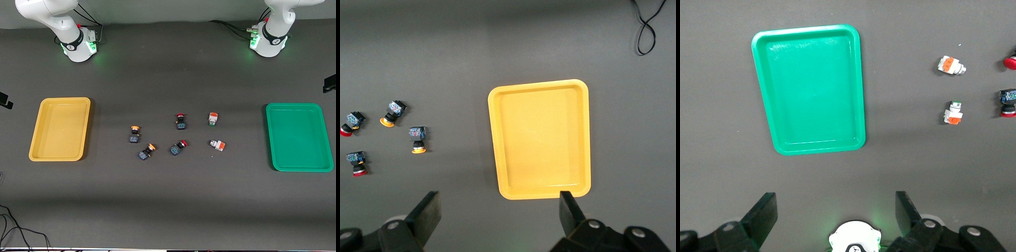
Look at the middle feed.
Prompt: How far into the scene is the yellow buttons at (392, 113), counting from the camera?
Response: about 23.4 inches

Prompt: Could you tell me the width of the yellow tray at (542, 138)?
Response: about 10.4 inches

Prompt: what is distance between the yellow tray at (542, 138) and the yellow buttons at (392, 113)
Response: about 17.6 inches

